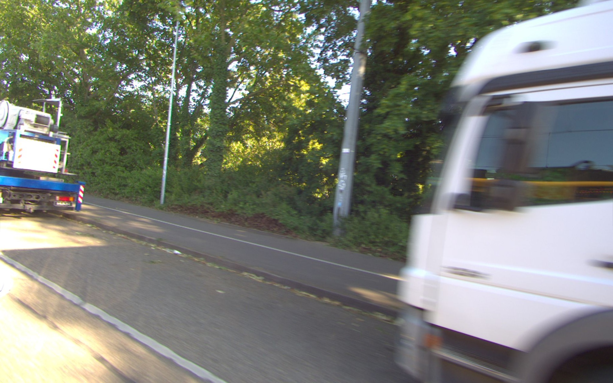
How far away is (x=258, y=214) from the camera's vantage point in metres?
11.0

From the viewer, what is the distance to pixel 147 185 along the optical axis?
1459cm

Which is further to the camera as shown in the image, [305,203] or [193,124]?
[193,124]

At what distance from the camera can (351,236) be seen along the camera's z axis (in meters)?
8.94

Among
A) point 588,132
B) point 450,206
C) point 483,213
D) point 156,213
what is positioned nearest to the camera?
point 483,213

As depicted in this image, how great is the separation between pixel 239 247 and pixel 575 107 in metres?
6.89

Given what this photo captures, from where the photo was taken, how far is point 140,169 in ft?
54.4

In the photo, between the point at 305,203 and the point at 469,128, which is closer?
the point at 469,128

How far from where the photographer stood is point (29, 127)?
8.46 m

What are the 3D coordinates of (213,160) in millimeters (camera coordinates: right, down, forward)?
(-3824, -1564, 12739)

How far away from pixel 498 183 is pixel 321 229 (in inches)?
323

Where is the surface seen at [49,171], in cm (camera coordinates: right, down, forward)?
(-701, -75, 853)

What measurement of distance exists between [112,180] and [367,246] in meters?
13.4

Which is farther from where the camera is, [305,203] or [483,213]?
[305,203]

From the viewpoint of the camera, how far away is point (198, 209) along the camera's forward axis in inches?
484

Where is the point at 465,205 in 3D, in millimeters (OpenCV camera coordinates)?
(1077, 33, 2154)

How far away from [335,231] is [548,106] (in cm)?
832

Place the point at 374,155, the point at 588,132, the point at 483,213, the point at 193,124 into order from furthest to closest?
the point at 193,124 → the point at 374,155 → the point at 588,132 → the point at 483,213

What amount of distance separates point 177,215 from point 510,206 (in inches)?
479

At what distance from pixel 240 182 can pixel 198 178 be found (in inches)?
96.5

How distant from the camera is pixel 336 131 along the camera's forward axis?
10.1 metres

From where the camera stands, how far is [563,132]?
3.45m

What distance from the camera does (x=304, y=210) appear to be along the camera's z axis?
11370mm
